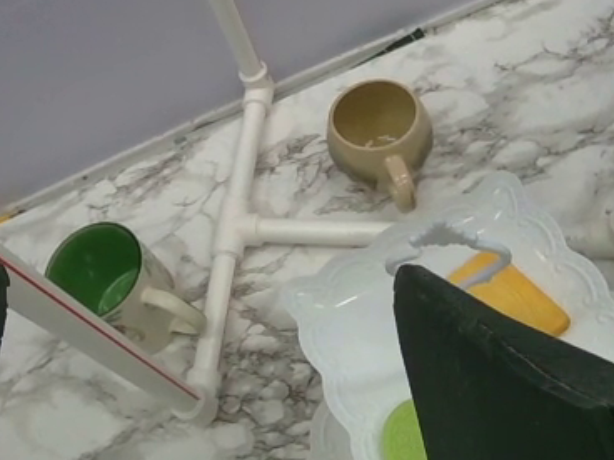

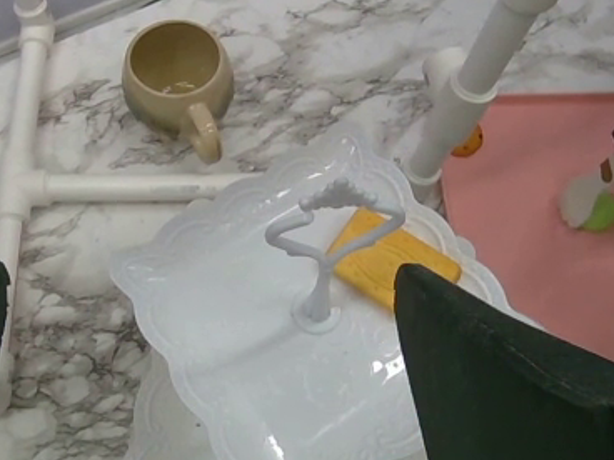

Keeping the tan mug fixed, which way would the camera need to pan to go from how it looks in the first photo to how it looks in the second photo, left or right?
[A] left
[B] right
[B]

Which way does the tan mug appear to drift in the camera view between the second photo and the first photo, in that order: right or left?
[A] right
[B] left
[A]

